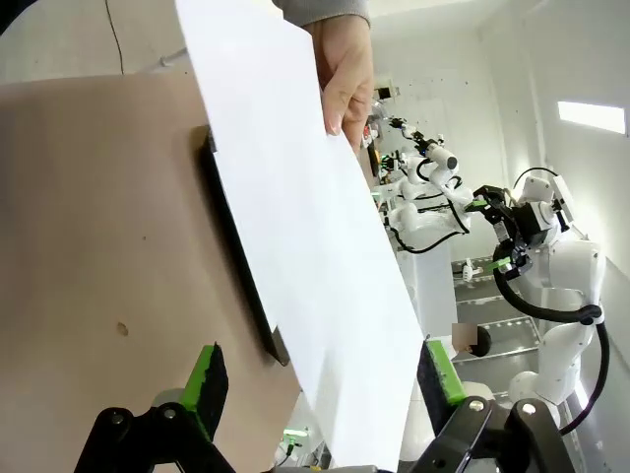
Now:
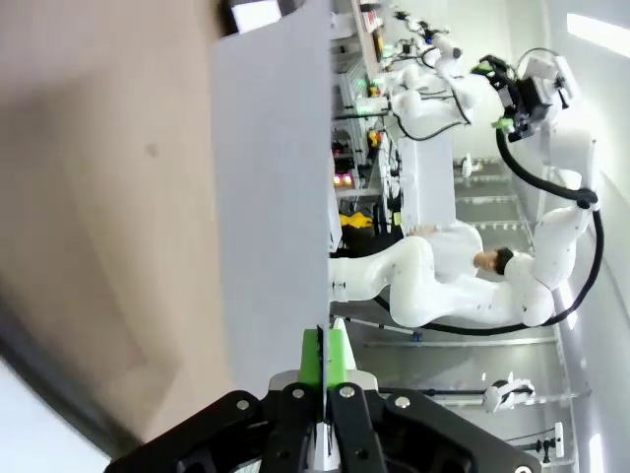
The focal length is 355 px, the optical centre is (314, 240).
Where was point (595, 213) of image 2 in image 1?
[599, 325]
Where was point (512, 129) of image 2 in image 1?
[509, 267]
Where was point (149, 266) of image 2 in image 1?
hidden
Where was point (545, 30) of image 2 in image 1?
[536, 120]
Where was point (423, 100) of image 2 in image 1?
[420, 212]
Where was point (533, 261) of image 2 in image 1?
[536, 378]
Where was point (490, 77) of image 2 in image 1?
[485, 211]
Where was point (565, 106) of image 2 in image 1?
[565, 229]
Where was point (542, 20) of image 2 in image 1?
[533, 111]
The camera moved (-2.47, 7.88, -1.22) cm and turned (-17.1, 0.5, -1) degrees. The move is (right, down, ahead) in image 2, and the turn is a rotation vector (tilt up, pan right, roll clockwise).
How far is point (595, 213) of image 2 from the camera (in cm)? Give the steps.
Same point in image 1: (599, 325)
Lens distortion: too large to triangulate
Depth ≈ 60.0 cm
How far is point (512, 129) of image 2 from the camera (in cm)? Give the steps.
Same point in image 1: (509, 267)
Lens distortion: too large to triangulate
Depth ≈ 48.1 cm
